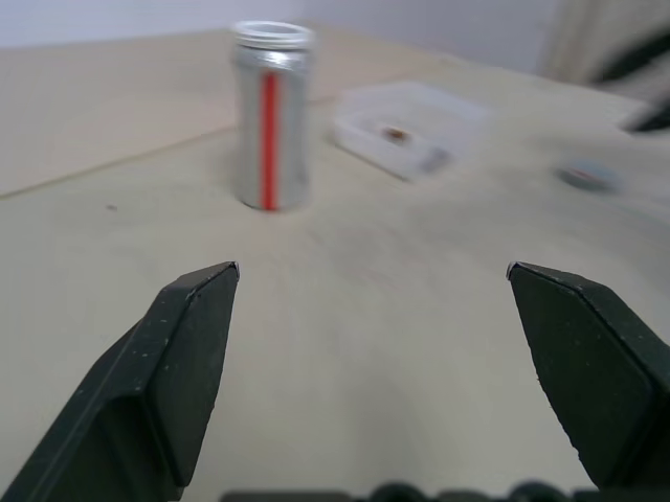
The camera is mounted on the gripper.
Prompt: Please report the distance between the lens and pixel (618,446). (in m)
Response: 0.066

Prompt: Let me know the depth of pixel (292,131). (in m)
Response: 0.270

Prompt: How far off is pixel (578,185) from whoever took this picture? (in m)
Response: 0.376

Prompt: Would you say pixel (420,158) or pixel (326,478) is farther from the camera?
Response: pixel (420,158)

Prompt: What's the length of the vector from pixel (250,143) to pixel (420,158)? (in m)
Response: 0.158

Prompt: Pixel (411,128) or pixel (250,143): which one is farther away from the camera?
Response: pixel (411,128)

Prompt: How much is the distance from pixel (618,446) to pixel (578,185)? (in m)
Response: 0.368

Prompt: Can you measure pixel (326,478) to pixel (292,131)? (in m)
Response: 0.205

